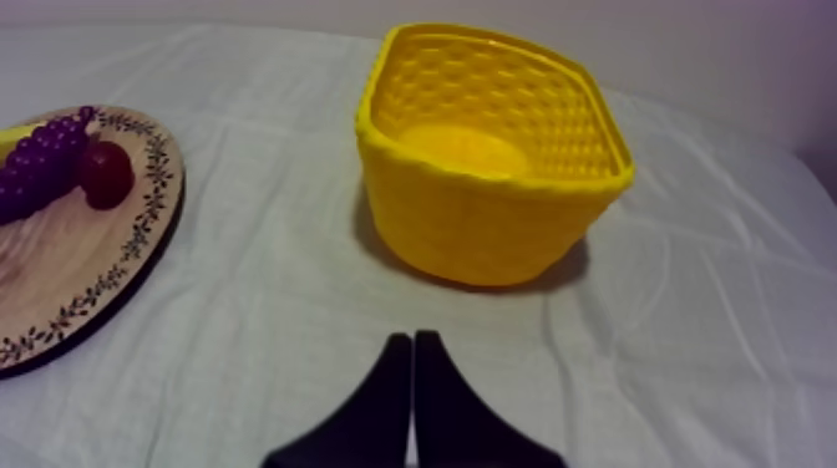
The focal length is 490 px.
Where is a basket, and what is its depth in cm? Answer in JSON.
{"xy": [521, 201], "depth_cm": 26.9}
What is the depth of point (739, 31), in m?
0.55
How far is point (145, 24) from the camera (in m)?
0.57
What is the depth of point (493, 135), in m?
0.47
